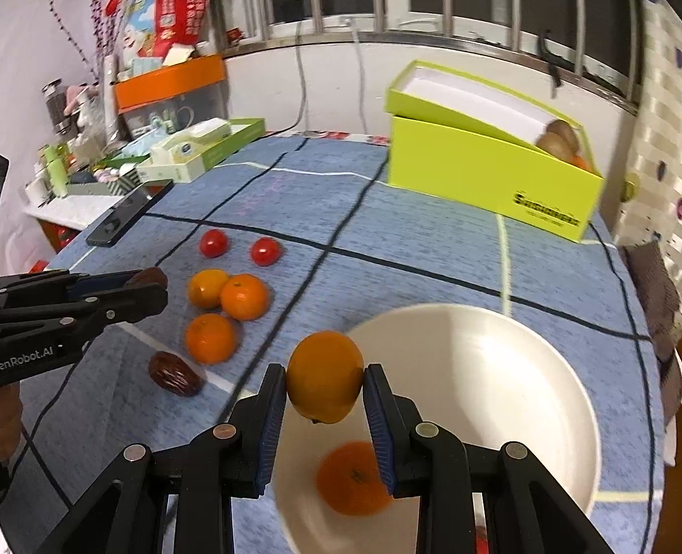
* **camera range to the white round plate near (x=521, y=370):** 6.8 inches
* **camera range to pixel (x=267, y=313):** 9.0 inches
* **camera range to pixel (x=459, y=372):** 7.2 inches
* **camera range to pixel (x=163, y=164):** 17.3 inches
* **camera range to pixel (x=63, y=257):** 12.0 inches
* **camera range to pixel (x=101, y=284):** 5.7 inches
